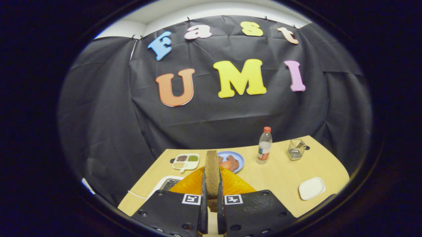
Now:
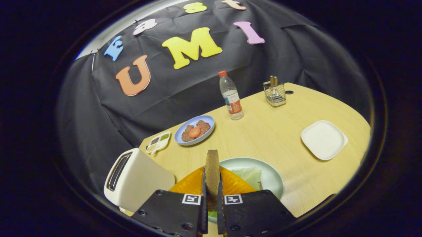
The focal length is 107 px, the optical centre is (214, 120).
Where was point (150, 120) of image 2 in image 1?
[178, 135]
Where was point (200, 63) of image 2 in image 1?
[243, 99]
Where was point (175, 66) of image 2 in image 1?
[220, 94]
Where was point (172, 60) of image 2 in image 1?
[219, 86]
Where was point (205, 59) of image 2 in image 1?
[248, 96]
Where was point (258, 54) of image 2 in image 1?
[295, 100]
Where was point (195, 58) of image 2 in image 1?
[241, 92]
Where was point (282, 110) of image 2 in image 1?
[295, 164]
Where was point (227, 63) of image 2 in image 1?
[266, 106]
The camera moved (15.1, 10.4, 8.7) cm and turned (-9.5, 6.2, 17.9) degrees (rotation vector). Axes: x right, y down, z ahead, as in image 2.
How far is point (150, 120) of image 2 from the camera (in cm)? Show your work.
Match in image 1: (178, 135)
Lens distortion: too large to triangulate
Estimated depth ≈ 71.2 cm
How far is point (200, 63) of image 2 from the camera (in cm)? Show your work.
Match in image 1: (243, 99)
Lens distortion: too large to triangulate
Estimated depth ≈ 60.4 cm
